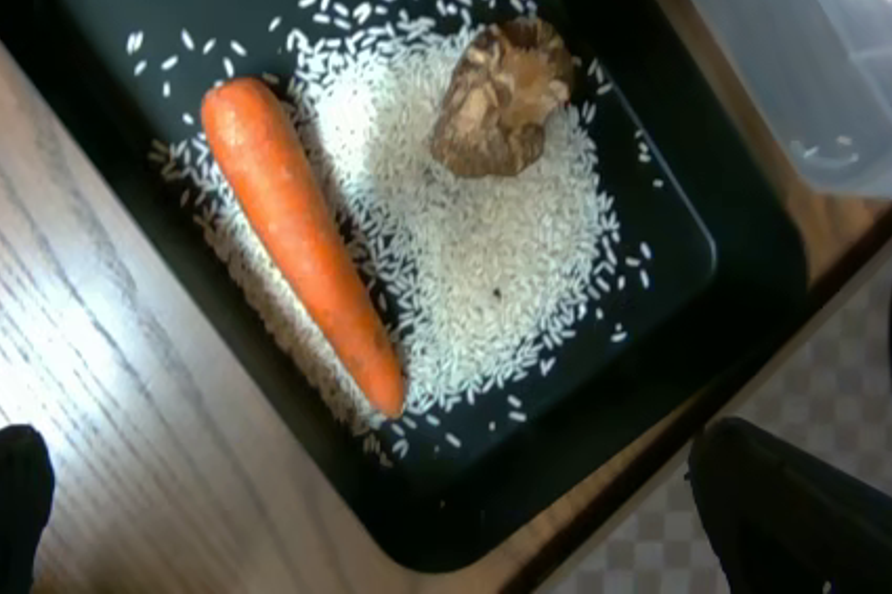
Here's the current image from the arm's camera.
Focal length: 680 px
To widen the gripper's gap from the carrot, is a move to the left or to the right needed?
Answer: Right
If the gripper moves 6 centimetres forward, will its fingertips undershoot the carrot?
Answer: Yes
